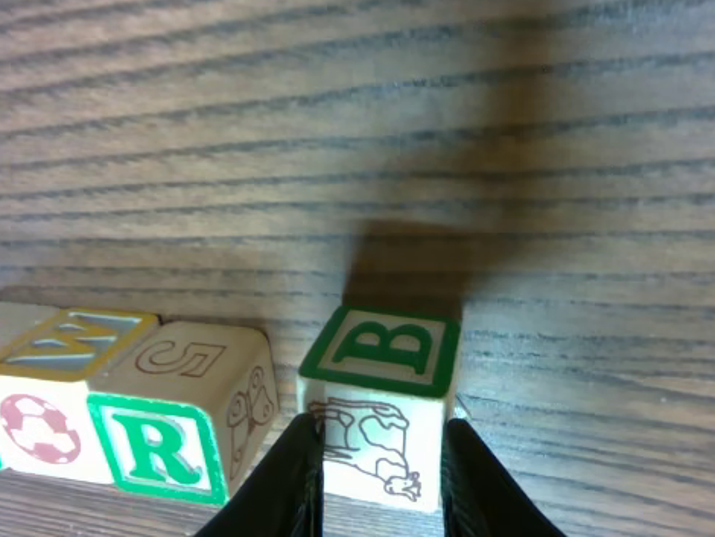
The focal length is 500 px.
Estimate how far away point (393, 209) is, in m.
0.109
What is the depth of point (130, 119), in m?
0.111
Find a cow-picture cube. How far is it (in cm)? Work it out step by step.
Position in the image: (378, 364)
Opposite edges: (360, 499), (385, 312)
Span in pixels = √((385 - 360)² + (499 - 312)²) = 189 px
Real span ≈ 3.9 cm
Depth = focal length × real span / span in pixels = 500 × 3.9 / 189 = 10.3 cm
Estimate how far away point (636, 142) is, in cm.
9.4
